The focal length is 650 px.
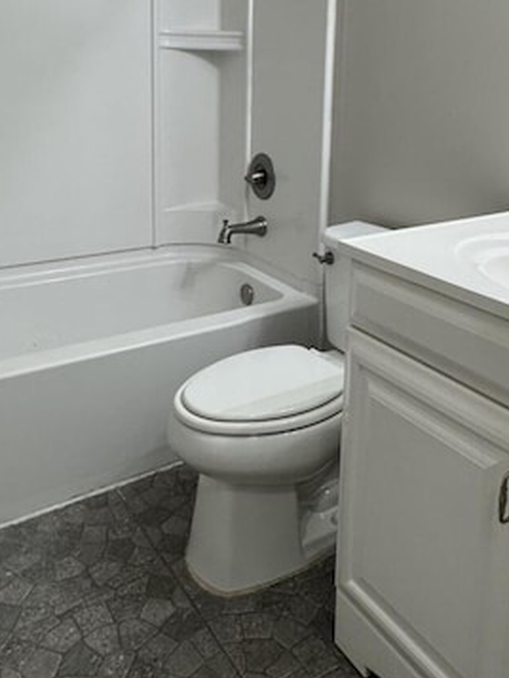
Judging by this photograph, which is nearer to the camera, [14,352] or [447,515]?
[447,515]

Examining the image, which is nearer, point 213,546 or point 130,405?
point 213,546

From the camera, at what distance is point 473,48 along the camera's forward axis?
1.47 m

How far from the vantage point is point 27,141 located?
2289 mm

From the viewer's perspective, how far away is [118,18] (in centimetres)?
226

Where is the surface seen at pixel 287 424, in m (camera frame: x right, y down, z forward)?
(0.08, 0.16, 1.52)

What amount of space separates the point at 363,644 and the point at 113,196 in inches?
68.9

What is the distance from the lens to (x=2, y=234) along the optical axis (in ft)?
7.79

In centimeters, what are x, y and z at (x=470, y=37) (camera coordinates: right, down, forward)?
(54, -75, 147)

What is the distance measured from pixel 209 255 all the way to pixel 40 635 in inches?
58.4

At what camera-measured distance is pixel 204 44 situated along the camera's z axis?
7.73ft

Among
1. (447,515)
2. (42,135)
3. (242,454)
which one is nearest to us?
(447,515)

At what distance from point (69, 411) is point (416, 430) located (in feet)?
3.56

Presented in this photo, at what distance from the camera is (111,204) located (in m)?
2.53

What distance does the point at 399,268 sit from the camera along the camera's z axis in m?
1.06

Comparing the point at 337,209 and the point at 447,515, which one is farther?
the point at 337,209

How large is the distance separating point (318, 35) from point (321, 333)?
0.95 meters

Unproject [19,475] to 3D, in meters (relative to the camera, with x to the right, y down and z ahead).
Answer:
(-0.61, 0.32, 1.89)

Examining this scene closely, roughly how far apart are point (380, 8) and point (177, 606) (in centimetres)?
160

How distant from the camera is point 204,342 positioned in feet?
6.66

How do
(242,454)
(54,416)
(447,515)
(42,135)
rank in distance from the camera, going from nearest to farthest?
(447,515), (242,454), (54,416), (42,135)

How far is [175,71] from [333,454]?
163 cm

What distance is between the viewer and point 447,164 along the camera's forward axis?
164 cm
